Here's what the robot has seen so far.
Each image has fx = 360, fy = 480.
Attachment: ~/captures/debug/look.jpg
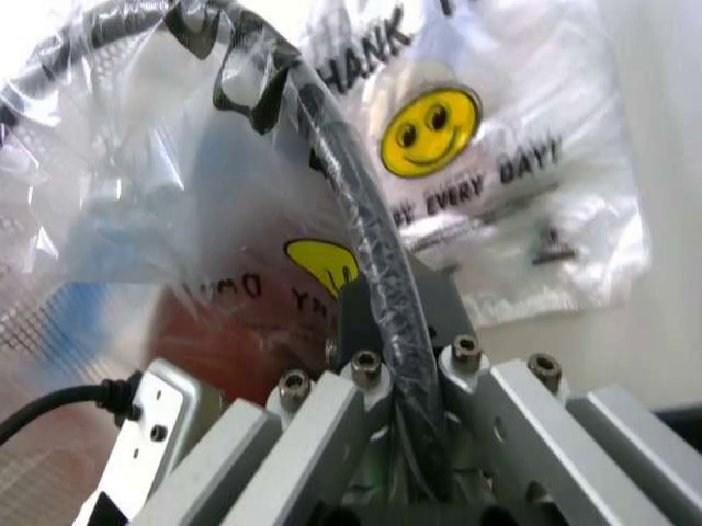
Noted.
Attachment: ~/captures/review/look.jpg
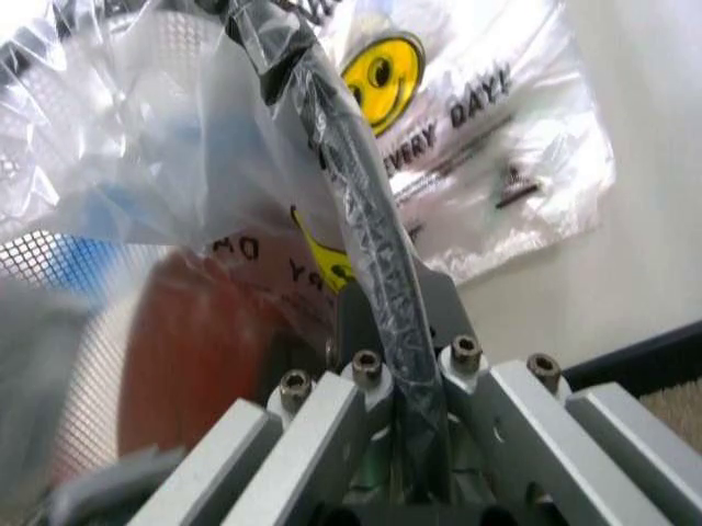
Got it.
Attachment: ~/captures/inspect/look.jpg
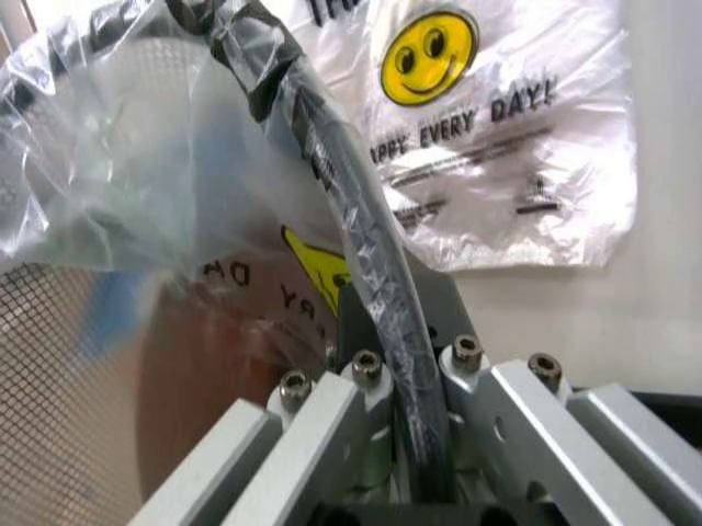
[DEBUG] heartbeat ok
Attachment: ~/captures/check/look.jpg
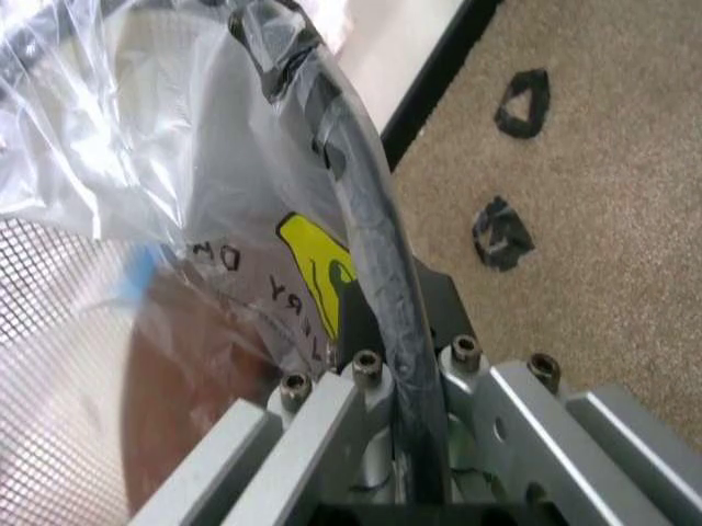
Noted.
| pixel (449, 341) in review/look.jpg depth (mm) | 98 |
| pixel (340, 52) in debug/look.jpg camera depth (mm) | 385 |
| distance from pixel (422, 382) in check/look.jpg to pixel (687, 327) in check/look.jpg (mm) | 316 |
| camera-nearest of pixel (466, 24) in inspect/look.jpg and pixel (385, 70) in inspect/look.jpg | pixel (466, 24) in inspect/look.jpg |
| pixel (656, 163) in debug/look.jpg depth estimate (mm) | 341 |
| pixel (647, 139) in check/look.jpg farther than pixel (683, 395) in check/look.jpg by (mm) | 51 |
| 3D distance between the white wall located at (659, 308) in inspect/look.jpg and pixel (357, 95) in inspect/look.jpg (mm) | 356 |
